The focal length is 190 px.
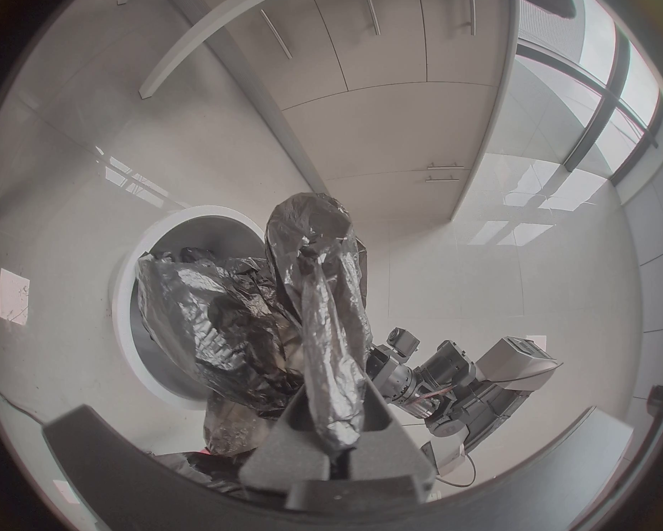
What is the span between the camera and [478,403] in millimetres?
189

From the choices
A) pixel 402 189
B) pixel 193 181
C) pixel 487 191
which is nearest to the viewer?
pixel 193 181

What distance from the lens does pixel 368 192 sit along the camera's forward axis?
877mm

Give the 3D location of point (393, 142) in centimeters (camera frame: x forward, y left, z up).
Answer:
(56.9, -22.0, 44.0)

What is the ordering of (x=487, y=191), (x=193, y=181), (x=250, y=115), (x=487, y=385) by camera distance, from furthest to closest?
(x=487, y=191), (x=250, y=115), (x=193, y=181), (x=487, y=385)

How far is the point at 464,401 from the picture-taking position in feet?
0.654

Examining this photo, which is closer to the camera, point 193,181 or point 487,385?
point 487,385

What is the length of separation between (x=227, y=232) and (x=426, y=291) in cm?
97.6

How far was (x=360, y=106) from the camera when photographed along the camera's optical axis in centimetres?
45.2

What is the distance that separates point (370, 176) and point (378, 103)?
339mm

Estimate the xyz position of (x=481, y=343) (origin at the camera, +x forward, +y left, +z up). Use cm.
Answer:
(75.3, -78.3, -41.0)

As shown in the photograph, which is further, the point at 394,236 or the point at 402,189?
the point at 394,236

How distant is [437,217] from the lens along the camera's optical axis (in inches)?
39.35

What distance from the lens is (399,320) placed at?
3.074 ft

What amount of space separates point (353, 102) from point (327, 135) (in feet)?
0.523

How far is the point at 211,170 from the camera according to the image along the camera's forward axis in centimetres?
39.6

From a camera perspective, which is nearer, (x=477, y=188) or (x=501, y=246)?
(x=501, y=246)

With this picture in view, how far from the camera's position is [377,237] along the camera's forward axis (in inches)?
43.54

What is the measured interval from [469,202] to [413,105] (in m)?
0.837

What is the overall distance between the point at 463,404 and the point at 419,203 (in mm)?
929

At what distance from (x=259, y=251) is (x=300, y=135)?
1.789 feet

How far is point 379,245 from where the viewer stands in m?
1.088

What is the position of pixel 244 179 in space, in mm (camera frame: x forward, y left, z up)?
(515, 272, 267)
